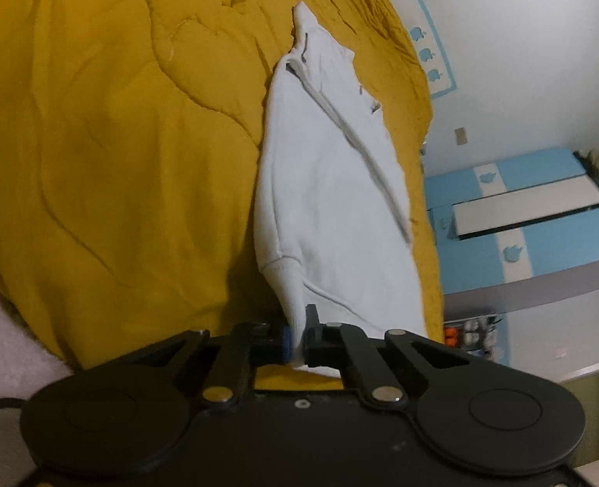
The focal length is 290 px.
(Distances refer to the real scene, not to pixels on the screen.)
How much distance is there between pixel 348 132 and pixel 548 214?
2154 millimetres

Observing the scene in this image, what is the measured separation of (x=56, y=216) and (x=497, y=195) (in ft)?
8.480

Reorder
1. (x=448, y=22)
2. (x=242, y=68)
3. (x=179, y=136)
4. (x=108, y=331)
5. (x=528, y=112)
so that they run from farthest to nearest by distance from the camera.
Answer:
(x=528, y=112)
(x=448, y=22)
(x=242, y=68)
(x=179, y=136)
(x=108, y=331)

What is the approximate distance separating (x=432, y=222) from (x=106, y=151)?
7.927 feet

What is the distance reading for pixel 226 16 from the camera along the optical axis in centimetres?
17.9

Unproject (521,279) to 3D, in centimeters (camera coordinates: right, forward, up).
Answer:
(151.1, 152.9, -24.4)

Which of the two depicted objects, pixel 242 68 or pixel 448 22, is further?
pixel 448 22

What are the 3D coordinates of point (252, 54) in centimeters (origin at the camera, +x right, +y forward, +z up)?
(-4.0, 20.3, 15.9)

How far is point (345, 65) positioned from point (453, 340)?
213.1 cm

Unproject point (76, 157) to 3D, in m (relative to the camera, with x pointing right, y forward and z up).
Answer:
(-0.073, 0.070, 0.028)

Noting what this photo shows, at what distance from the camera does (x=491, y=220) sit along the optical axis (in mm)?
1859

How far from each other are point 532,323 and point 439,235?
1.180 m

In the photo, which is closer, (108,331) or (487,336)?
(108,331)

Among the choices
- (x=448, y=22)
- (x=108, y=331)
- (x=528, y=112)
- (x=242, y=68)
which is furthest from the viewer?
(x=528, y=112)

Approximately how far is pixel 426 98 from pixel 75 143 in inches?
79.84

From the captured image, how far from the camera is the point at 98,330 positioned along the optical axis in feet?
0.280

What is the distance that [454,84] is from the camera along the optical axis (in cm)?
169.5

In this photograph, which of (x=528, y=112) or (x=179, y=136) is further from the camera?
(x=528, y=112)

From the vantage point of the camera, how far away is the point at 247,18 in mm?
214

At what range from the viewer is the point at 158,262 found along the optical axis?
102 millimetres

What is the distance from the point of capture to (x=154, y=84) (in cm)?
9.6

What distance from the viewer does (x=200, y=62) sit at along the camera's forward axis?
0.129m

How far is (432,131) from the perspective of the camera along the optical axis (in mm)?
2115
